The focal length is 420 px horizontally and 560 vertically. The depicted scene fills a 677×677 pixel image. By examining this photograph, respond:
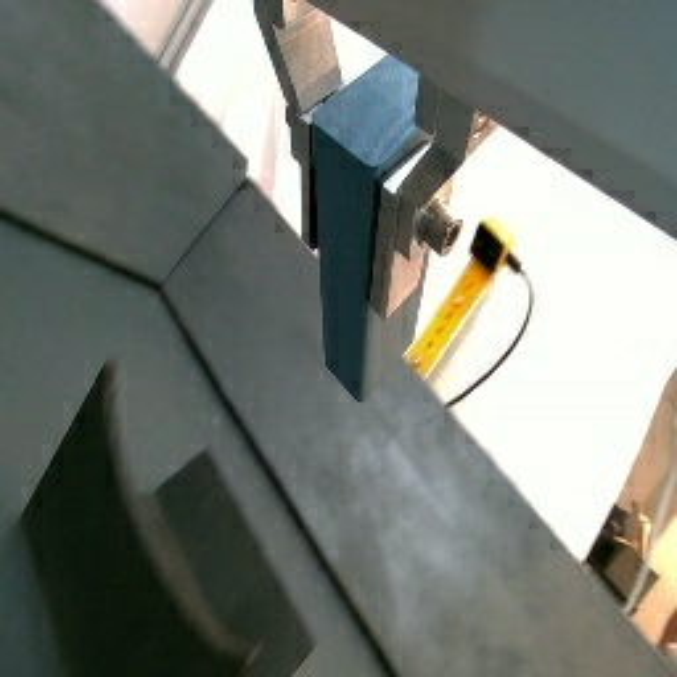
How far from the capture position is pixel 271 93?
0.801 m

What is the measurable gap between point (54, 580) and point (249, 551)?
4.07 inches

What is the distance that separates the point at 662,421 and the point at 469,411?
15.036 ft

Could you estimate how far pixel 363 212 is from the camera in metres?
0.126

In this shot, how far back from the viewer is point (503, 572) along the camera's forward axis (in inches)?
15.10

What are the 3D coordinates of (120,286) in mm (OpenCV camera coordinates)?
(-229, -45, 449)

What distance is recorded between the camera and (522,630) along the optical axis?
359mm

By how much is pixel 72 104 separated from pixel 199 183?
0.176 meters

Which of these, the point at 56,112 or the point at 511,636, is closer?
the point at 511,636

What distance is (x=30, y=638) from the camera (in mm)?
169

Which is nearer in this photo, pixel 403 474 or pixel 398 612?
pixel 398 612

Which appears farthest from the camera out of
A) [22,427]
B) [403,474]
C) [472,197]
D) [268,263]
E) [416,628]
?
[472,197]

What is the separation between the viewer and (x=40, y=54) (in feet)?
1.263

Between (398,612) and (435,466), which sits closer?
(398,612)

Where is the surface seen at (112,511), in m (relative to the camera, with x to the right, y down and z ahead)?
(-0.093, 0.054, 0.175)

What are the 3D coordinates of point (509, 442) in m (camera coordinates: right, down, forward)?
(0.215, 0.092, 0.497)

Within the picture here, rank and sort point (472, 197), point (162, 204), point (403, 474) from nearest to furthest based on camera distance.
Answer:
point (403, 474) → point (162, 204) → point (472, 197)

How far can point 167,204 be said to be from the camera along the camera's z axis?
518 millimetres

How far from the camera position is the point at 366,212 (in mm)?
125

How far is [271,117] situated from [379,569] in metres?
0.653

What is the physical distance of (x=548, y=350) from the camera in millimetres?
515

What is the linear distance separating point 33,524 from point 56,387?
3.91 inches

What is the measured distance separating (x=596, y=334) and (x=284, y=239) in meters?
0.404
